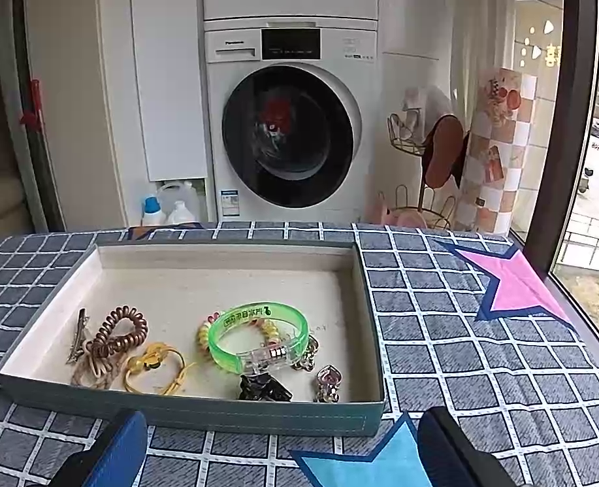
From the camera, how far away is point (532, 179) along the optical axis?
43.73 inches

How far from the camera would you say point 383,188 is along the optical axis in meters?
1.528

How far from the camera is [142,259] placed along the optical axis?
0.418 meters

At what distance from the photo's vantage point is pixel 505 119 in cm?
90.8

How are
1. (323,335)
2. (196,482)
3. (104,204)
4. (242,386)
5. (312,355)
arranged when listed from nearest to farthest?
(196,482), (242,386), (312,355), (323,335), (104,204)

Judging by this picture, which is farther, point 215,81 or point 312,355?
point 215,81

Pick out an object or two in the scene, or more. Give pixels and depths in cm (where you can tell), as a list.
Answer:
- green bangle (260, 333)
- shallow grey-green tray (192, 412): 23.2 cm
- pink star (514, 282): 41.4 cm
- small silver charm (328, 383): 27.3 cm
- brown coil hair tie (118, 333)

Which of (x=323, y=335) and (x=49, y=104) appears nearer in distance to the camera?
(x=323, y=335)

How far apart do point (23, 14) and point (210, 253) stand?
3.830 feet

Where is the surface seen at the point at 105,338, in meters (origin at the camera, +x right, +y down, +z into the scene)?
(-0.160, 0.074, 0.297)

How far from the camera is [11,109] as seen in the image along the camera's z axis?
1024 millimetres

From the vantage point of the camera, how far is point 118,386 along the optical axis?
27.0cm

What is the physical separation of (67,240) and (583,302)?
1.297 meters

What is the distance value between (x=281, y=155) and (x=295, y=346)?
1.155 meters

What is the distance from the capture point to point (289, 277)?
0.407 m

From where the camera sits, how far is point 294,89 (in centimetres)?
121.9

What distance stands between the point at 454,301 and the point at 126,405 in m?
0.311

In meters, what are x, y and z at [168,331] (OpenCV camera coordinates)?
(-0.114, 0.074, 0.330)
